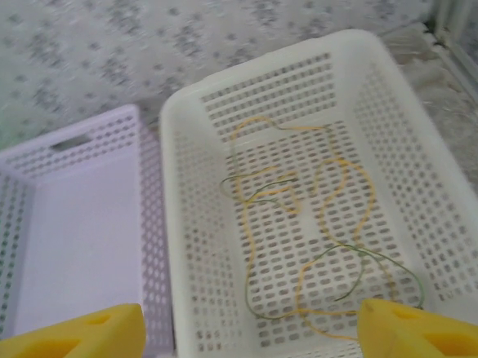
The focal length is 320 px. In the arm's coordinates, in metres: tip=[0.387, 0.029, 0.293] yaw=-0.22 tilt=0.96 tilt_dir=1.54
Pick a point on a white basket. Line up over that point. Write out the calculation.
White basket: at (339, 79)
Where the gripper would land: (321, 351)
Error right in the image: about 0.066 m
Error up in the image: about 0.303 m
Image right, in the arm's axes = (cos(yaw), sin(yaw)) = (cos(-0.22), sin(-0.22)) = (0.976, -0.218)
Image up, in the arm's axes = (-sin(yaw), cos(yaw)) = (0.218, 0.976)
Move = error right * image right + error up * image up = 0.066 * (0.976, -0.218) + 0.303 * (0.218, 0.976) = (0.130, 0.281) m
Target = tip + move = (0.387, 0.029) + (0.130, 0.281) = (0.517, 0.310) m
Length of the move = sqrt(0.130^2 + 0.281^2) = 0.310 m
Lined up before moving (within 0.02 m)? 0.310 >= 0.02, so no
